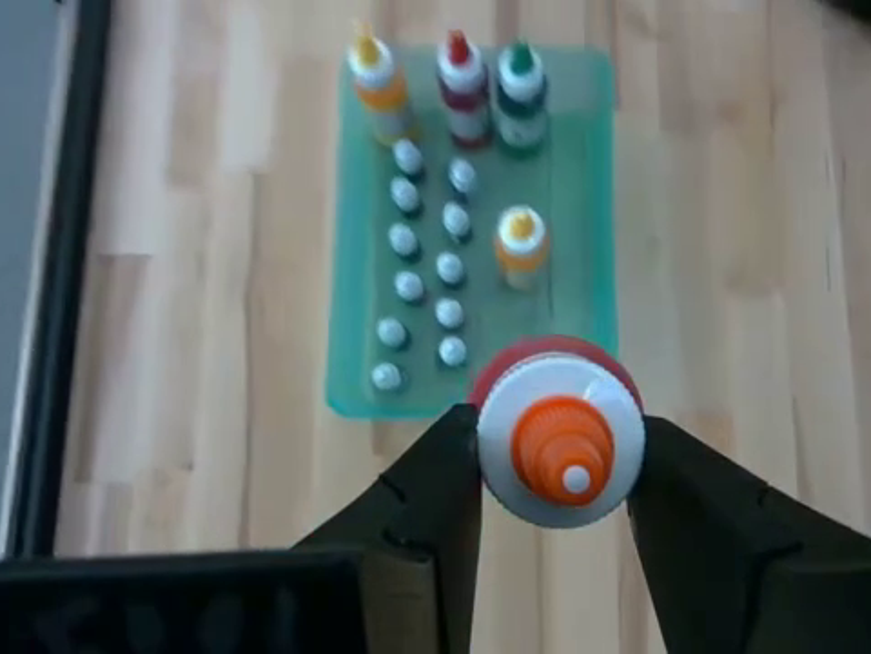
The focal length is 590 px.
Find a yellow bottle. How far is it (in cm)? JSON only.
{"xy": [380, 80], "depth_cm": 37.3}
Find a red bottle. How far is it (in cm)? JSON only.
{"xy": [463, 75], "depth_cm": 36.7}
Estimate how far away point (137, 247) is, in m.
0.45
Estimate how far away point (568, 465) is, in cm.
8.8
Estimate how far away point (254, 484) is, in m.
0.42
